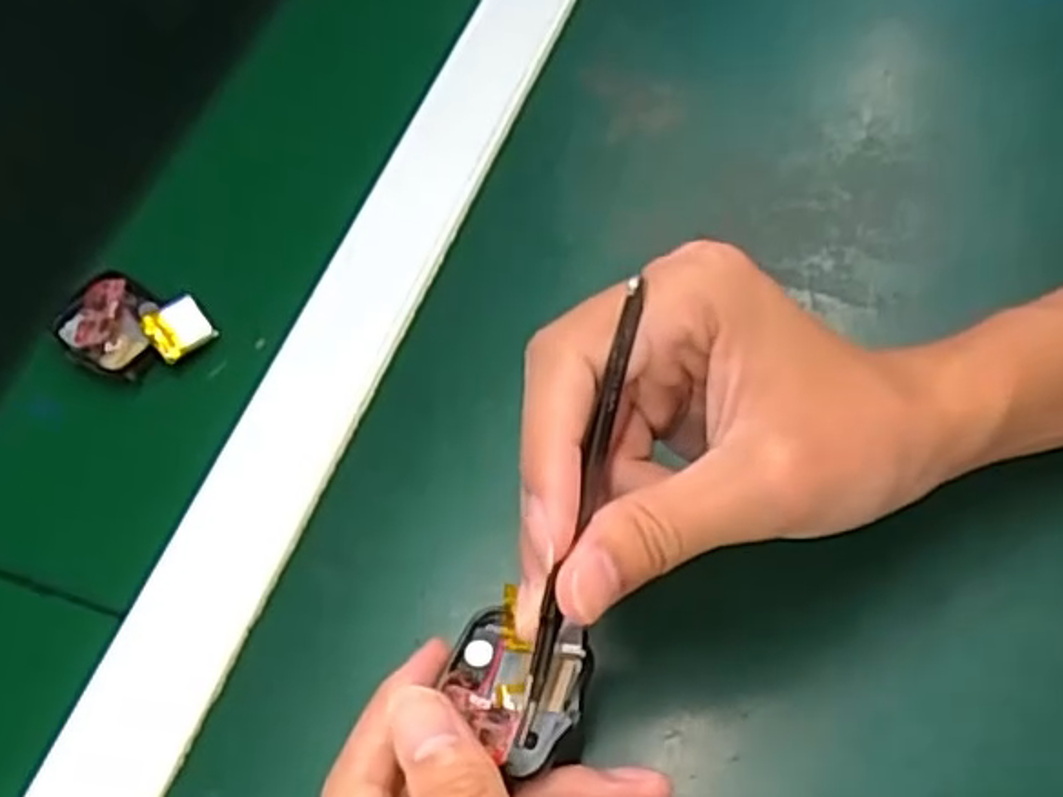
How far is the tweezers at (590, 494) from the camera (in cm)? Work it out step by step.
Edge pixels: (642, 276), (518, 744)
Real size parallel to the image plane: about 11.9 cm
Size in pixels = sqrt((642 - 518)^2 + (744 - 276)^2) = 484 px
Focal length: about 1040 px
Depth = focal length * real size / size in pixels = 1040 * 11.9 / 484 = 25.6 cm
